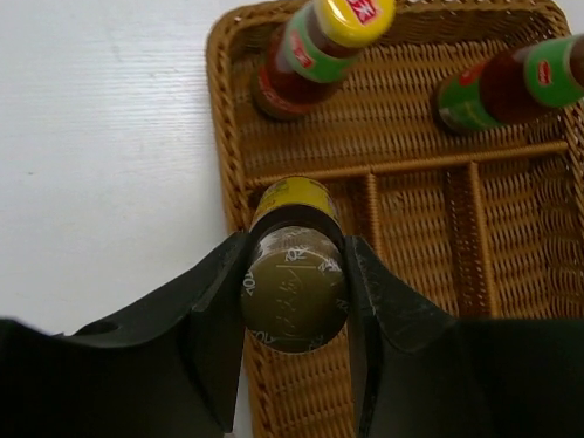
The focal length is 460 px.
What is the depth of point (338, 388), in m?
0.37
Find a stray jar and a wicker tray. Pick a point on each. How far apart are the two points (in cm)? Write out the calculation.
Stray jar: at (311, 54), depth: about 22.5 cm
Wicker tray: at (461, 240), depth: about 38.3 cm
Difference in the image plane: about 16.4 cm
Depth difference = 38.3 - 22.5 = 15.8 cm
Total distance = sqrt(difference in the image plane^2 + depth difference^2) = sqrt(16.4^2 + 15.8^2) = 22.8 cm
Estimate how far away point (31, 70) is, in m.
0.34
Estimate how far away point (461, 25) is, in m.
0.38
